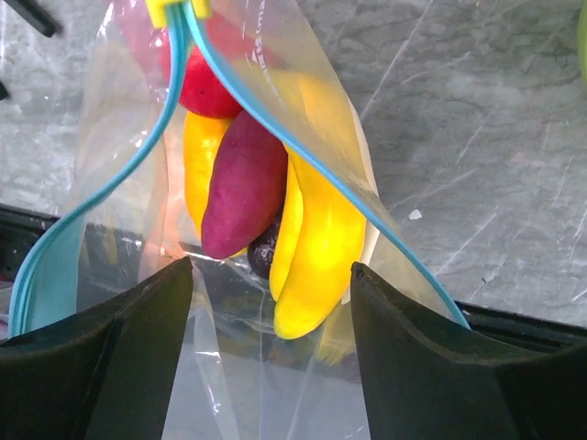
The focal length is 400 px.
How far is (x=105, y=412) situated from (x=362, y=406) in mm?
389

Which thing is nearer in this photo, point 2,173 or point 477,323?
point 477,323

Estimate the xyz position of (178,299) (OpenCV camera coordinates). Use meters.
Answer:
(-0.037, 0.026, 0.128)

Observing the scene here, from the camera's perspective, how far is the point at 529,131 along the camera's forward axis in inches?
10.74

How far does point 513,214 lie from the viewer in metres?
0.301

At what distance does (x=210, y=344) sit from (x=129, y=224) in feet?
0.497

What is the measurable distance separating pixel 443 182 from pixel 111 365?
0.273 m

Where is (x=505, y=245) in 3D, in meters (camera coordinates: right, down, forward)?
(0.166, 0.020, 0.313)

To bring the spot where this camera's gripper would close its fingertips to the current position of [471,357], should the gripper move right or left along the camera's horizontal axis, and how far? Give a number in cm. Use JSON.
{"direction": "right", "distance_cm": 3.5}

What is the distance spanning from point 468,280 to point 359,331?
9.60 inches

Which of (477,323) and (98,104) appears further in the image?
(477,323)

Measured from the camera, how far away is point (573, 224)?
11.66 inches

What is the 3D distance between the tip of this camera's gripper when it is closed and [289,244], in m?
0.087

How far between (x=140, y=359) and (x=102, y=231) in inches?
12.81

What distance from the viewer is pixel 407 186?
307mm

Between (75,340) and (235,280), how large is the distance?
30.8 cm

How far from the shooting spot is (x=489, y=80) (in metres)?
0.263

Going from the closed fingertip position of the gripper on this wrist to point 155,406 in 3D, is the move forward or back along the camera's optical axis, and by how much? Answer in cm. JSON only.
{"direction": "back", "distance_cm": 4.2}

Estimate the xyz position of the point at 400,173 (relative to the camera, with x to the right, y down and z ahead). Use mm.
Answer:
(81, -35, 303)

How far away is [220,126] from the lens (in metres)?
0.263

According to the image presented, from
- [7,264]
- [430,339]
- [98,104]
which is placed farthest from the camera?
[7,264]

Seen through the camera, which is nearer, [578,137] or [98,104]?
[578,137]

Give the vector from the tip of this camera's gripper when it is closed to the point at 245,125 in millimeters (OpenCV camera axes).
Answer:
(-20, -75, 91)

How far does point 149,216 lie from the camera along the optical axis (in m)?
0.366

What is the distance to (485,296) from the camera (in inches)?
13.29

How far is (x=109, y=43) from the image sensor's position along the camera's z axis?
11.80 inches

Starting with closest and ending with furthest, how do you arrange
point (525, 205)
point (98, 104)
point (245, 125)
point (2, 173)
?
point (245, 125) < point (525, 205) < point (98, 104) < point (2, 173)
